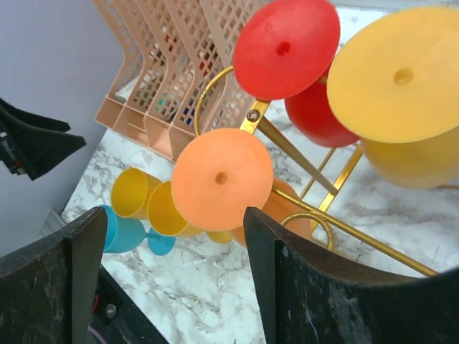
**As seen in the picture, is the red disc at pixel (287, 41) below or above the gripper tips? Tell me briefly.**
The red disc at pixel (287, 41) appears above the gripper tips in the picture.

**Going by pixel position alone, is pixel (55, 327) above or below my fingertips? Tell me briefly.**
In the 2D image, pixel (55, 327) is below the fingertips.

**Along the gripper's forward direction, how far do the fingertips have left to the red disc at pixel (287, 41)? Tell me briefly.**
Approximately 4.9 in.

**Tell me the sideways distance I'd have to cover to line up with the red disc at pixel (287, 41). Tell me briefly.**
2.9 in right, roughly.

